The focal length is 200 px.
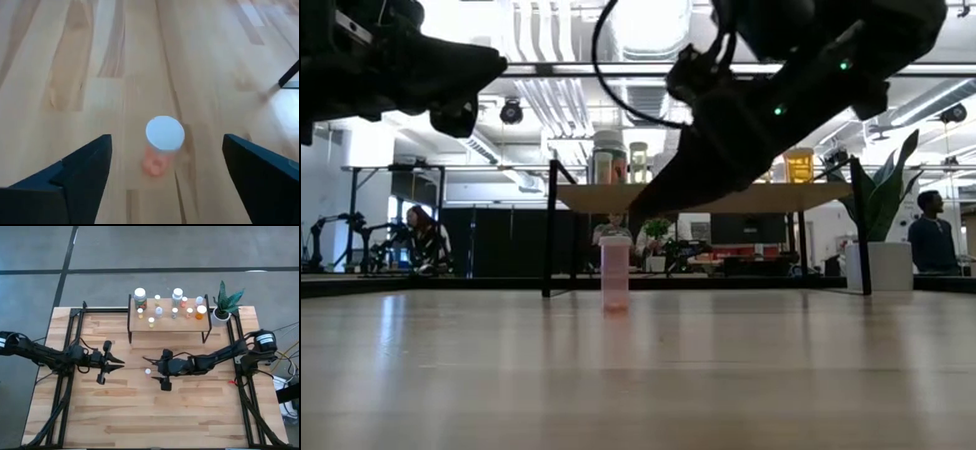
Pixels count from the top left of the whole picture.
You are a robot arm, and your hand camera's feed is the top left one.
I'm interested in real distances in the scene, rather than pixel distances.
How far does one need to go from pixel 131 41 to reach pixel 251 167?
24.3cm

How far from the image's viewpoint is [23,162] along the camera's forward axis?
173 mm

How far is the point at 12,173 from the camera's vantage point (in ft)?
0.548

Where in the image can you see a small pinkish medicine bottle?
(163,143)

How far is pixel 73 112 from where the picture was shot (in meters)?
0.206

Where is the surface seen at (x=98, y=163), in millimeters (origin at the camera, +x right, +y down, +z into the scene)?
(-21, 21, 84)

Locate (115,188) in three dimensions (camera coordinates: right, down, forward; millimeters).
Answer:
(-29, 64, 169)

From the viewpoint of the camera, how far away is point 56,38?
26.8 centimetres

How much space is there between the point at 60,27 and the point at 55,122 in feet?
0.518

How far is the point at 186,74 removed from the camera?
0.838ft

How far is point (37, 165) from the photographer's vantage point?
0.173 m

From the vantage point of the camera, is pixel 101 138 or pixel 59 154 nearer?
pixel 101 138

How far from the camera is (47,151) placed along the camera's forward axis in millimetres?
181

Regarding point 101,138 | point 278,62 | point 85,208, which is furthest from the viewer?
point 278,62

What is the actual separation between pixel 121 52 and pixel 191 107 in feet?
0.391

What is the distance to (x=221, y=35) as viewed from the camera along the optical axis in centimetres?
31.5

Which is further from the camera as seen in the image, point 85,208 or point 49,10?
point 49,10

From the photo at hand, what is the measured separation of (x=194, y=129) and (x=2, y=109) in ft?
0.632
